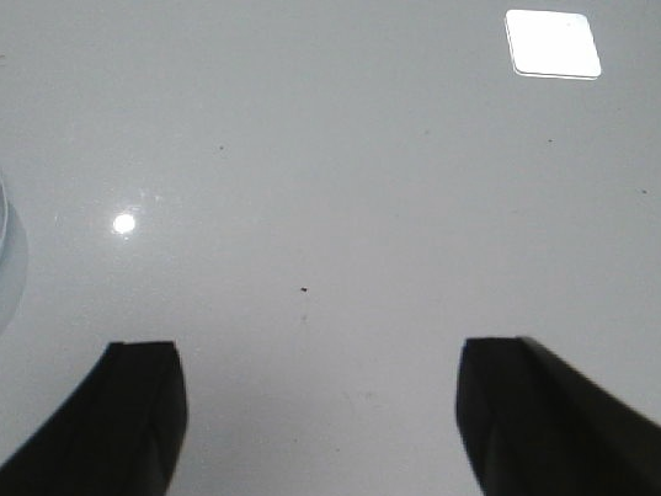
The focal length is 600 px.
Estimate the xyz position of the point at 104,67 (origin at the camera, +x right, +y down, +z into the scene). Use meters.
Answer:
(-0.183, -0.146, 0.479)

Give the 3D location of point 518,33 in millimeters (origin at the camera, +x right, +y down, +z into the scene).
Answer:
(168, -192, 545)

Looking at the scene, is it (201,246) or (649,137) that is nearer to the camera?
(201,246)

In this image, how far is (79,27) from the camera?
19.56 inches

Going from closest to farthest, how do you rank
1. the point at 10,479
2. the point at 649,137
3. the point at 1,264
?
1. the point at 10,479
2. the point at 1,264
3. the point at 649,137

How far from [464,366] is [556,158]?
1.347 feet

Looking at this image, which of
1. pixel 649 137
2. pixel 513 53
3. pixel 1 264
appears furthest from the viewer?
pixel 513 53

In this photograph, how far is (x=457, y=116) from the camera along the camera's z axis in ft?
1.613

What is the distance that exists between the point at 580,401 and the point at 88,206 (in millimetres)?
389

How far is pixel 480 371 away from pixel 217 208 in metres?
0.342

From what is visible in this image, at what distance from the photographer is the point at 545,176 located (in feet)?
1.545

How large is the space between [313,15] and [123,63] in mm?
170

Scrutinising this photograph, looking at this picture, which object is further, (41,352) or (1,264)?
(1,264)

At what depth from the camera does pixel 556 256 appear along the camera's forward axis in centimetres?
43.7

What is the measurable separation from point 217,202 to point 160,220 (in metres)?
0.041

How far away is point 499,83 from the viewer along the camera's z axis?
514 millimetres

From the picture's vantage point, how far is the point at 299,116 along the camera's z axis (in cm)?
47.5

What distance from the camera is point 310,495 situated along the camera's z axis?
13.63 inches

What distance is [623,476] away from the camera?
0.254ft

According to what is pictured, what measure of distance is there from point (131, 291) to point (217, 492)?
0.136 m

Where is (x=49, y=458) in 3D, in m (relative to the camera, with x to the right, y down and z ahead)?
(-0.038, 0.029, 0.083)

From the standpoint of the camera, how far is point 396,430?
368 millimetres

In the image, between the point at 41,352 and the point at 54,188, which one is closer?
the point at 41,352
